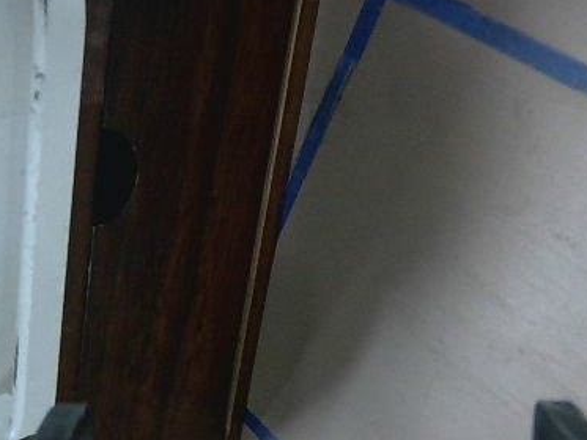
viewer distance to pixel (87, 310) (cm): 29.0
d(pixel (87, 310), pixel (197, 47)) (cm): 11.3
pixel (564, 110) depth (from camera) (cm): 27.3
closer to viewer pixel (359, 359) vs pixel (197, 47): pixel (197, 47)
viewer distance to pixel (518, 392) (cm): 29.8
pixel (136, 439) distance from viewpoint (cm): 33.6
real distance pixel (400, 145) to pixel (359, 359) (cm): 10.2
